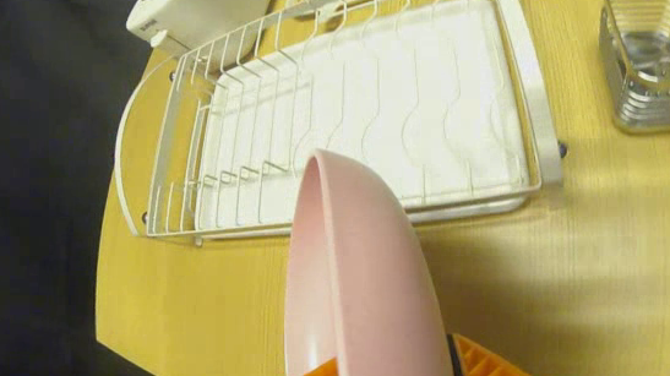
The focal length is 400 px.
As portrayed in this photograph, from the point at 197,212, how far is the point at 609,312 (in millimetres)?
448

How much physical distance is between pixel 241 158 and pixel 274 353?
255mm

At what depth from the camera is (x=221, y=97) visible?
53.5cm

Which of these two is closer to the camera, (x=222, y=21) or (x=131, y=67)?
(x=222, y=21)

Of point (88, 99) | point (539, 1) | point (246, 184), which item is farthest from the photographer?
point (88, 99)

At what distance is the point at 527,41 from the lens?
0.645ft

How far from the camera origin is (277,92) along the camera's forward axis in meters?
0.48

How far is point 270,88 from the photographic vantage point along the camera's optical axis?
1.599 feet

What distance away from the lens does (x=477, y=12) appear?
35.6cm

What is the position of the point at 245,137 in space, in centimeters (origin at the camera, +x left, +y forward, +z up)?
(11.2, 48.4, 6.9)

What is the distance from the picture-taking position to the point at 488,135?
1.020ft

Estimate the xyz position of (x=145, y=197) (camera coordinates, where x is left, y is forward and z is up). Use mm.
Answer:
(307, 595, -18)

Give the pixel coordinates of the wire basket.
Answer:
(653, 52)

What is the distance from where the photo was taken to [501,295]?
26.6 centimetres

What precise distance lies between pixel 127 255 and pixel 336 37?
483mm

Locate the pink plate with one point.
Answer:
(366, 327)

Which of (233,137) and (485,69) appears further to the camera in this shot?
(233,137)

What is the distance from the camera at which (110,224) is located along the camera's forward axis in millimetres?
649

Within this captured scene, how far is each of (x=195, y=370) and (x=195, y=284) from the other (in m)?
0.12

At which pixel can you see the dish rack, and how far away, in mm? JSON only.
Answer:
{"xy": [354, 107], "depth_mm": 401}
